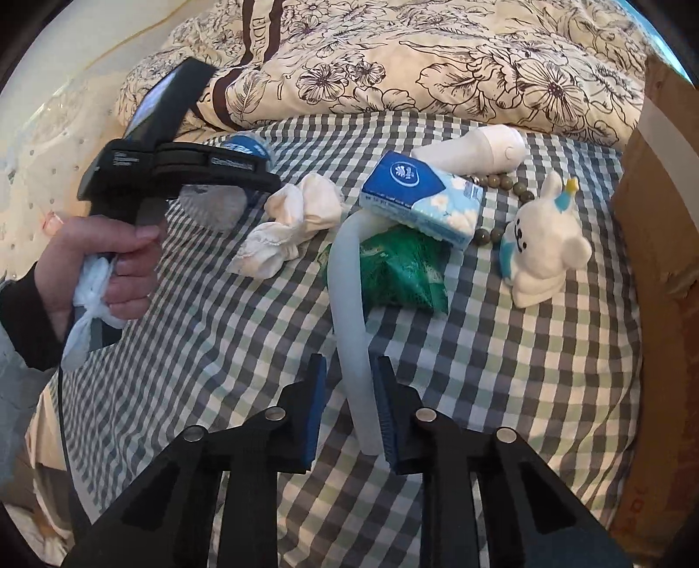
Input: How far away from the viewer does the blue tissue pack at (420, 197) sit?
Output: Roughly 14.7 cm.
Input: Say the depth of the white rag at (293, 223).
Output: Roughly 16.4 cm.
Input: Compute the depth of the green packet at (393, 271) in camera coordinates.
Output: Roughly 14.5 cm.
Input: If I'm looking through this camera, how far away is the checked cloth at (503, 372)?
Output: Roughly 12.5 cm.
Input: please estimate depth for the white bottle at (476, 151)
Output: Roughly 17.4 cm.
Input: Say which is more distant from the camera: the spot at (520, 148) or the plush toy at (542, 254).
Output: The spot at (520, 148).
Input: Give me the range from the camera to the pale bendy tube at (350, 315).
Output: Roughly 12.8 cm.
